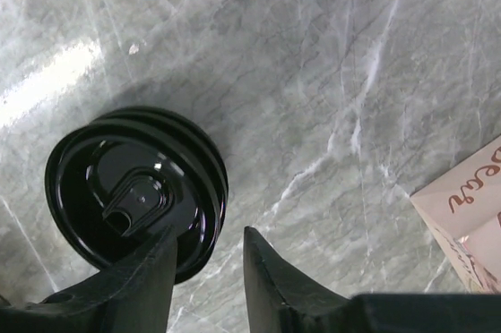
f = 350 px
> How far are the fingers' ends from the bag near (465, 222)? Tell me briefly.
roughly 15.2 centimetres
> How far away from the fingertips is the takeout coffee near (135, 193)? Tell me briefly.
5.4 centimetres.
